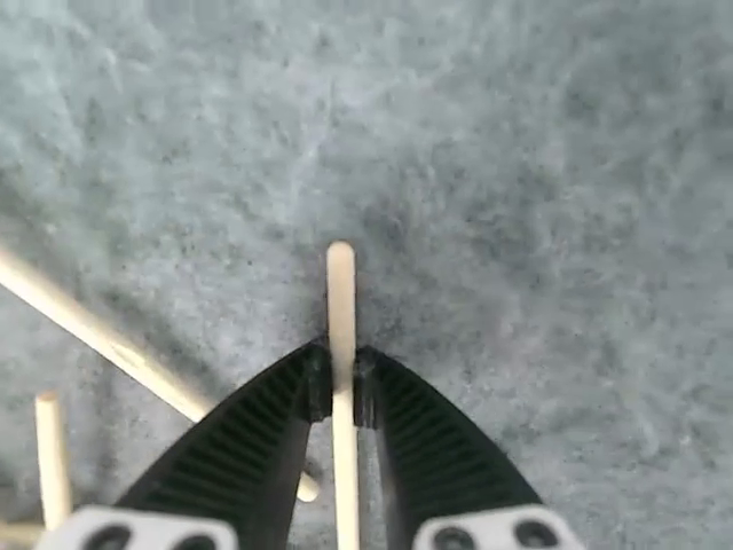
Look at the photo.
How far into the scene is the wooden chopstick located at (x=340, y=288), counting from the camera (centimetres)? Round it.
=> 11 centimetres
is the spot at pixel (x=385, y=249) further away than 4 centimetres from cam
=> yes
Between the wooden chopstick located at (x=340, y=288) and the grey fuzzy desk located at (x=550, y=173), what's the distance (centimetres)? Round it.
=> 5 centimetres
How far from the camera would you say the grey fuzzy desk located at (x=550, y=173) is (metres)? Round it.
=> 0.10 metres
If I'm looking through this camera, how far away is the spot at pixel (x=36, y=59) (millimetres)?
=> 92 millimetres
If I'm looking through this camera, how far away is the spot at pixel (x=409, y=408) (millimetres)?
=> 100 millimetres
